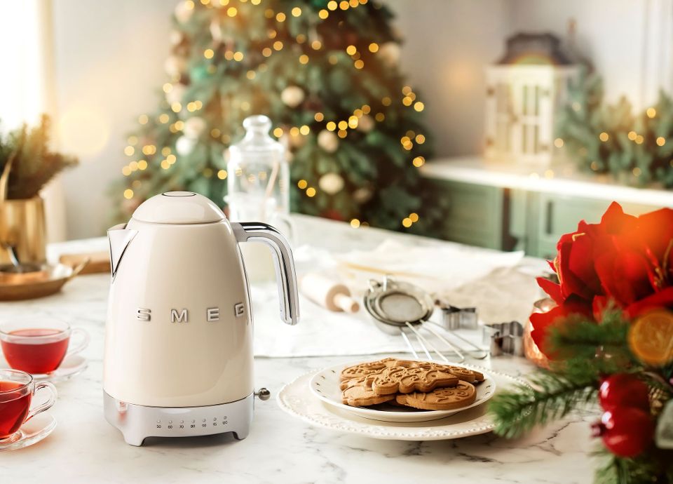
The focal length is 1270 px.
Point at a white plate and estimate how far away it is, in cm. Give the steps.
Position in the image: (385, 430)
Edges: (280, 407), (491, 421)
Size in the image = √((491 − 280)² + (421 − 407)²) = 211 px
Real size ≈ 21.6 cm
Depth = focal length × real size ÷ size in the image = 1270 × 21.6 ÷ 211 = 130.0 cm
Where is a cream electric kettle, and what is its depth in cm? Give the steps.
Position in the image: (185, 320)
Edges: (170, 435), (200, 196)
Size in the image = √((200 − 170)² + (435 − 196)²) = 241 px
Real size ≈ 24.5 cm
Depth = focal length × real size ÷ size in the image = 1270 × 24.5 ÷ 241 = 129.1 cm
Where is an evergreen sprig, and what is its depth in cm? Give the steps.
Position in the image: (565, 374)
Edges: (496, 433), (627, 322)
Size in the image = √((627 − 496)² + (433 − 322)²) = 172 px
Real size ≈ 14.5 cm
Depth = focal length × real size ÷ size in the image = 1270 × 14.5 ÷ 172 = 107.1 cm
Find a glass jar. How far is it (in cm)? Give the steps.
Position in the image: (259, 190)
Edges: (256, 116), (261, 281)
Size in the image = √((261 − 256)² + (281 − 116)²) = 165 px
Real size ≈ 26.6 cm
Depth = focal length × real size ÷ size in the image = 1270 × 26.6 ÷ 165 = 204.7 cm
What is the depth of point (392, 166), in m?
3.978
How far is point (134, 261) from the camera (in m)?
1.296
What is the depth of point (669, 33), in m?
3.797
